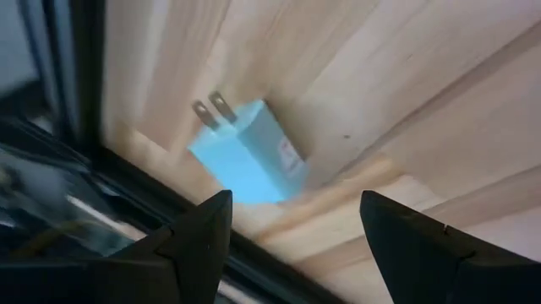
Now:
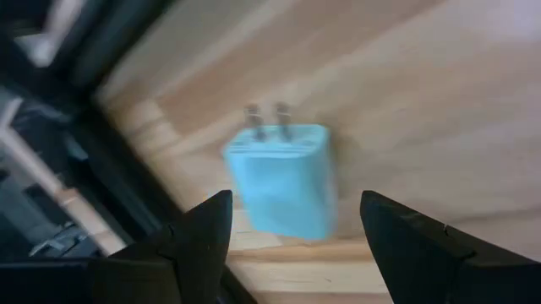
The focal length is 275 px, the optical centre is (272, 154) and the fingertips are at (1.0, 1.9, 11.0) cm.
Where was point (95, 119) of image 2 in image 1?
[110, 161]
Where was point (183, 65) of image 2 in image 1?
[136, 91]
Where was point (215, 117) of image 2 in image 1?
[178, 123]
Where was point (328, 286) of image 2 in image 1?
[340, 236]
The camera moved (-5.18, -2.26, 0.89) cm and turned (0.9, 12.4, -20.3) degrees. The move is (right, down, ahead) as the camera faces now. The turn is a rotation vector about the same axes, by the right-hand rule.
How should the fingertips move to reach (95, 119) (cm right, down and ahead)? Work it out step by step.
Same point in image 1: (110, 161)
Lens distortion: small
Without the rotation = (110, 161) rotated by (-0.9, -12.4, 20.3) degrees = (27, 89)
Parallax in x = 27 - 95 = -68 px
Pixels from centre = 27 - 272 = -245 px
Depth = (focal length * move right - pixels from centre * move ahead) / parallax = (275 * (-5.18) - (-245) * 0.89) / (-68) = (-1424.5 - (-218.05)) / (-68) = -1206.45 / (-68) = 17.7 cm
Right of the camera: about -11.6 cm
Down from the camera: about -2.3 cm
Offset = (right, down, depth) - fingertips = (-11.6, -2.3, 17.7) - (1.0, 1.9, 11.0) = (-12.6, -4.2, 6.7) cm
Between the fingers? no
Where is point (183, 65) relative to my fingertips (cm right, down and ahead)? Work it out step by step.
Same point in image 1: (136, 91)
Lens distortion: small
Without the rotation = (136, 91) rotated by (-0.9, -12.4, 20.3) degrees = (90, 27)
Parallax in x = 90 - 183 = -93 px
Pixels from centre = 90 - 272 = -182 px
Depth = (focal length * move right - pixels from centre * move ahead) / parallax = (275 * (-5.18) - (-182) * 0.89) / (-93) = (-1424.5 - (-161.98)) / (-93) = -1262.52 / (-93) = 13.6 cm
Right of the camera = (x - centre x) * depth / focal length = (183 - 272) * 13.6 / 275 = -4.4 cm
Down from the camera = (y - centre y) * depth / focal length = (65 - 154) * 13.6 / 275 = -4.4 cm
Offset = (right, down, depth) - fingertips = (-4.4, -4.4, 13.6) - (1.0, 1.9, 11.0) = (-5.4, -6.3, 2.6) cm
Between the fingers? no
